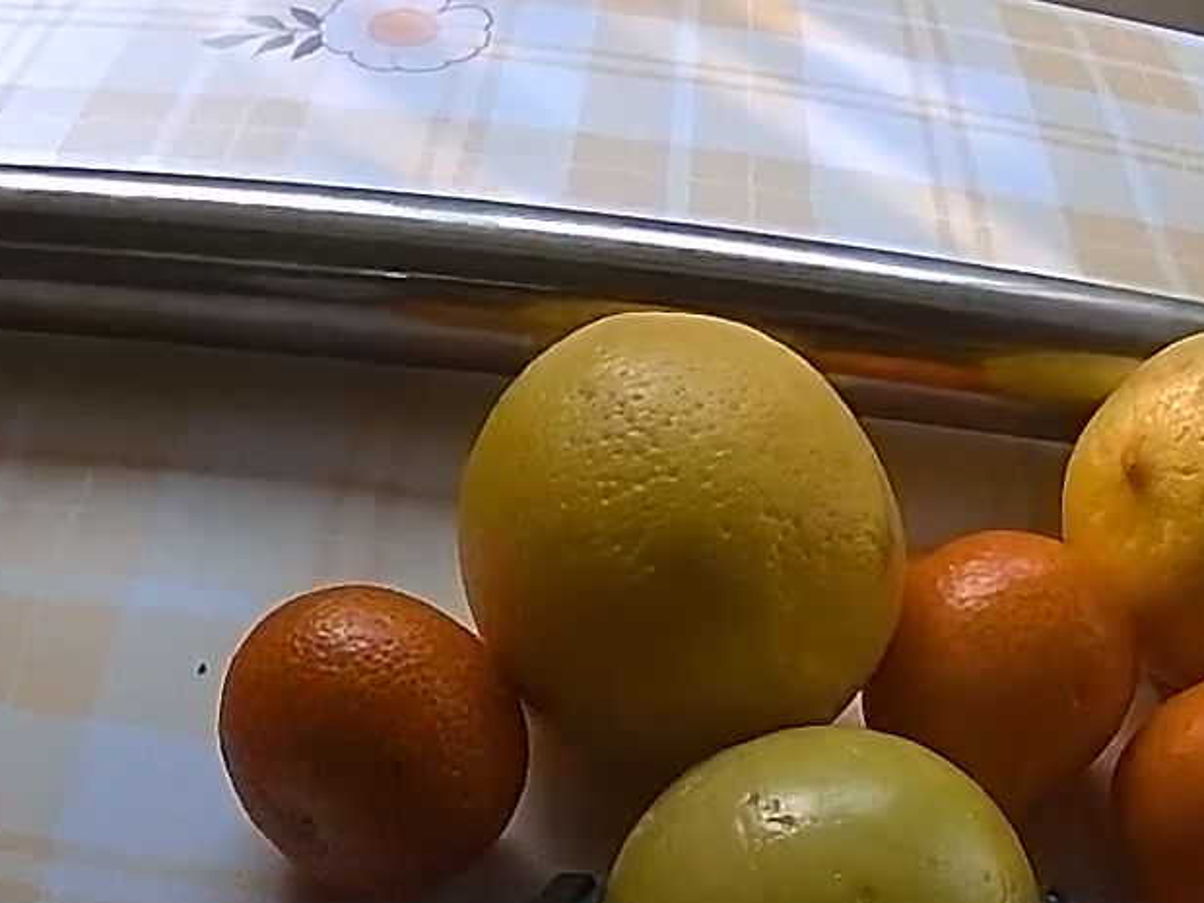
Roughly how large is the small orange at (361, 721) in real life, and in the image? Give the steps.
Actual span ≈ 3.7 cm
Opposite edges: (291, 600), (449, 873)
Span in the image = √((449 - 291)² + (873 - 600)²) = 315 px
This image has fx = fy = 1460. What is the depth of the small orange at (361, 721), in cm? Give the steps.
Depth = focal length × actual span / span in the image = 1460 × 3.7 / 315 = 17.1 cm
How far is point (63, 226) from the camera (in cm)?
20.7
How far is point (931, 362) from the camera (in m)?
0.23
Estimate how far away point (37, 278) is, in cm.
20.9
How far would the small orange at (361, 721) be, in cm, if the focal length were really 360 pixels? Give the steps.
Depth = focal length × actual span / span in the image = 360 × 3.7 / 315 = 4.2 cm
